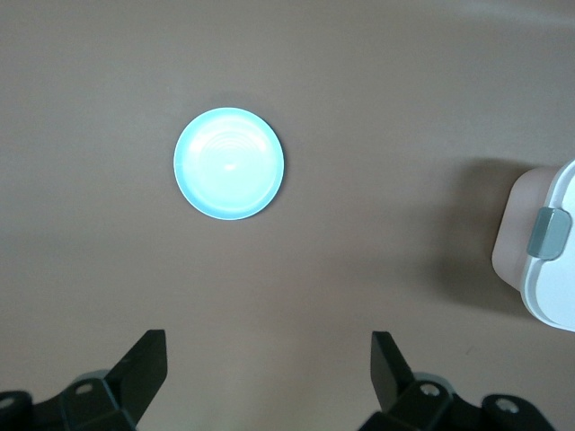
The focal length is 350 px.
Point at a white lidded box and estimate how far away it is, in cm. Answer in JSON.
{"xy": [552, 260], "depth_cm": 43.7}
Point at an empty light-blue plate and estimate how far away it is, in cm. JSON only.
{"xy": [229, 163], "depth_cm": 58.8}
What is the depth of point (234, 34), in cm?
56.4
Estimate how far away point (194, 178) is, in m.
0.594
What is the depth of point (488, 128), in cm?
56.6
